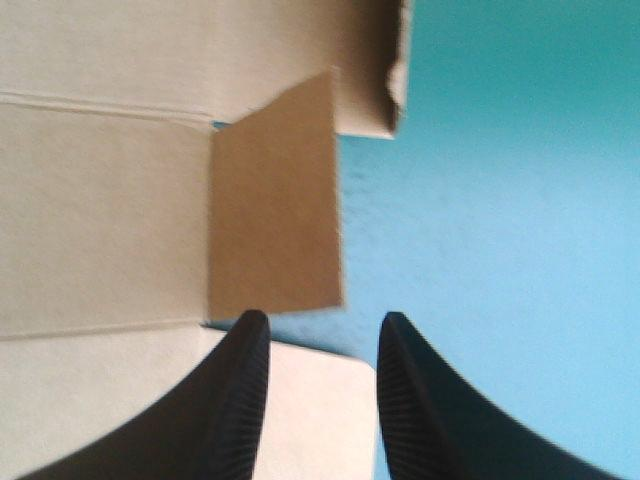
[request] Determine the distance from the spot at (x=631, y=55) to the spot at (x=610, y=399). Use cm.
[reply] In the real scene, the spot at (x=631, y=55) and the spot at (x=610, y=399) are separated by 26.8 cm, point to point.
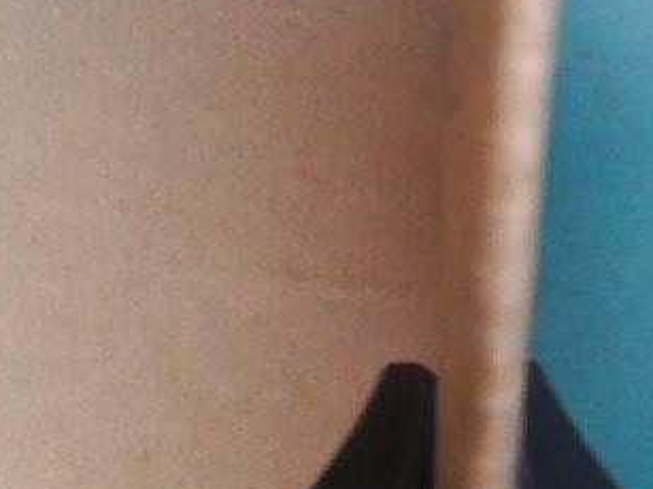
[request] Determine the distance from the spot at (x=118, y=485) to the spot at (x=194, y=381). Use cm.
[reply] In the real scene, the spot at (x=118, y=485) and the spot at (x=194, y=381) are separated by 2.6 cm, point to point.
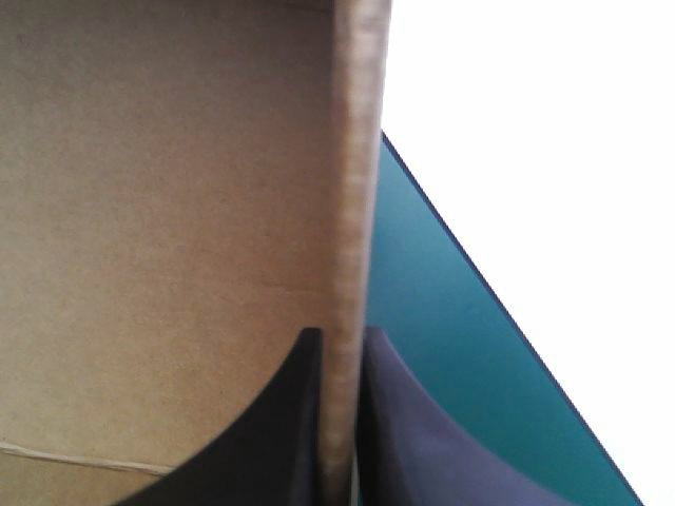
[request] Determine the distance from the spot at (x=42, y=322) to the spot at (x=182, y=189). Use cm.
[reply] In the real scene, the spot at (x=42, y=322) and the spot at (x=182, y=189) are separated by 7.0 cm, point to point.
